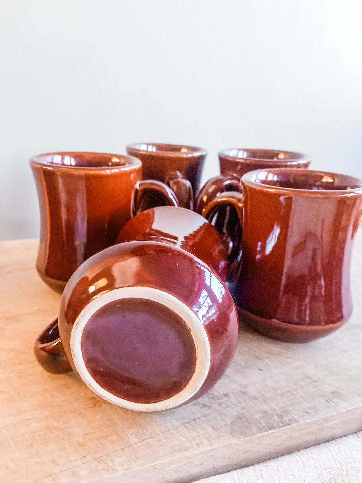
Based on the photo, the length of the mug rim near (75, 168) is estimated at 7.4 centimetres.
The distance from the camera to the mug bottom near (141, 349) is 29.0 centimetres.
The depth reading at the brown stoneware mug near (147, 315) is 28.7 centimetres.
